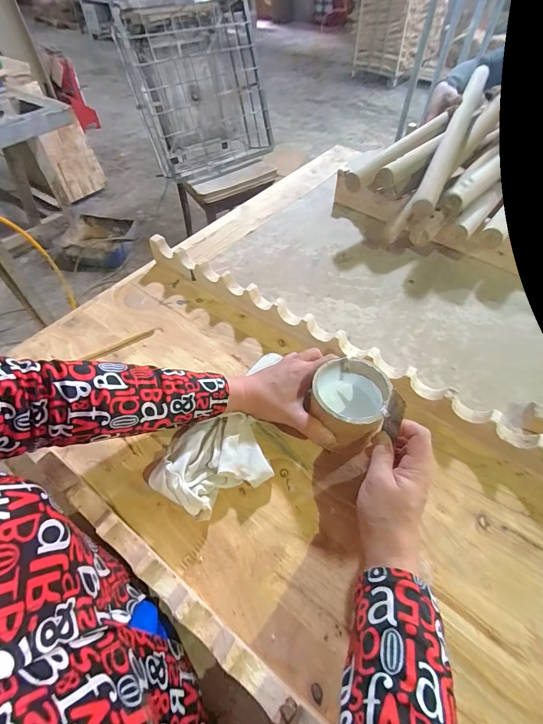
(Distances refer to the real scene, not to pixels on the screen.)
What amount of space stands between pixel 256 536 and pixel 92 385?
21.9 centimetres

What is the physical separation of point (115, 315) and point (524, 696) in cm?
62.2

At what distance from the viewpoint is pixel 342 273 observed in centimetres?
64.5

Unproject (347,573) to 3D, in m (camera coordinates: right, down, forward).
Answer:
(0.074, 0.206, 0.335)

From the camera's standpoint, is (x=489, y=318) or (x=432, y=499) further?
(x=489, y=318)

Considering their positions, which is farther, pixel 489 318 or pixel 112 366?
pixel 489 318

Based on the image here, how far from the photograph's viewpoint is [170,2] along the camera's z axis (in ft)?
5.03

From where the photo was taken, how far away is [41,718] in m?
0.15

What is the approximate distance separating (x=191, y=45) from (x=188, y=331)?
188.7cm

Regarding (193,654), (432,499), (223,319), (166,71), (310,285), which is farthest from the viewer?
(166,71)

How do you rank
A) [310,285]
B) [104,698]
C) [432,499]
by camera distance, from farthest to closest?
[310,285], [432,499], [104,698]

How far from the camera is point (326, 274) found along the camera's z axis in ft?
2.11

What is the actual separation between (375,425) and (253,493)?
0.15m

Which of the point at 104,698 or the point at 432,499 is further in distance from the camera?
the point at 432,499

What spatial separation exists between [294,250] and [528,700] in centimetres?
66.2

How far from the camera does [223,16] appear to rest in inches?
63.01

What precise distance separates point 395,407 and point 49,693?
1.018 feet

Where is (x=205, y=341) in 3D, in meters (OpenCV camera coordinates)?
(-0.099, -0.031, 0.516)

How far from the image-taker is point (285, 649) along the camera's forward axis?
0.30 metres

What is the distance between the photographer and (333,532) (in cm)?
35.6

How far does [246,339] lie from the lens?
51.5 cm

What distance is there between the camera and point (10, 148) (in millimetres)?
1630

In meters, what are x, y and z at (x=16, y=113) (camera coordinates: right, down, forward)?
(-1.184, -1.151, 1.598)
